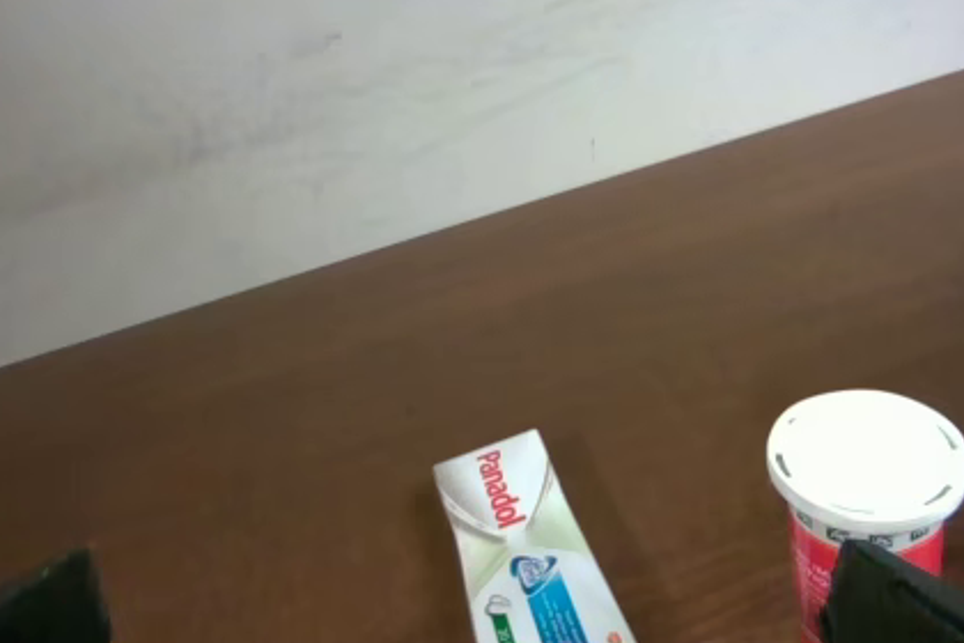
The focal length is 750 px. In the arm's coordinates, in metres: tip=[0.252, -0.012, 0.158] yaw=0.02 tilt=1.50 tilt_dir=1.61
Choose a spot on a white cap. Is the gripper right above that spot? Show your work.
White cap: at (866, 448)
Going straight down, the gripper lands: below the picture
Offset right in the picture ≈ 0.070 m
Offset up in the picture ≈ 0.046 m
Picture right, in the arm's axes = (cos(yaw), sin(yaw)) = (cos(0.02), sin(0.02)) = (1.000, 0.020)
Picture up, in the arm's axes = (-sin(yaw), cos(yaw)) = (-0.020, 1.000)
Move = offset right · picture right + offset up · picture up = 0.070 · (1.000, 0.020) + 0.046 · (-0.020, 1.000) = (0.069, 0.047) m
Goal = tip + move = (0.252, -0.012) + (0.069, 0.047) = (0.321, 0.035) m
Length of the move = √(0.069² + 0.047²) = 0.083 m
Lined up (within 0.02 m)? 0.083 ≥ 0.02, so no
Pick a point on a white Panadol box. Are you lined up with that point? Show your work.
White Panadol box: at (554, 639)
Going straight down, the gripper lands: below the picture
Offset right in the picture ≈ -0.010 m
Offset up in the picture ≈ 0.094 m
Picture right, in the arm's axes = (cos(yaw), sin(yaw)) = (cos(0.02), sin(0.02)) = (1.000, 0.020)
Picture up, in the arm's axes = (-sin(yaw), cos(yaw)) = (-0.020, 1.000)
Move = offset right · picture right + offset up · picture up = -0.010 · (1.000, 0.020) + 0.094 · (-0.020, 1.000) = (-0.012, 0.094) m
Goal = tip + move = (0.252, -0.012) + (-0.012, 0.094) = (0.240, 0.082) m
Length of the move = √((-0.012)² + 0.094²) = 0.095 m
Lined up (within 0.02 m)? 0.095 ≥ 0.02, so no
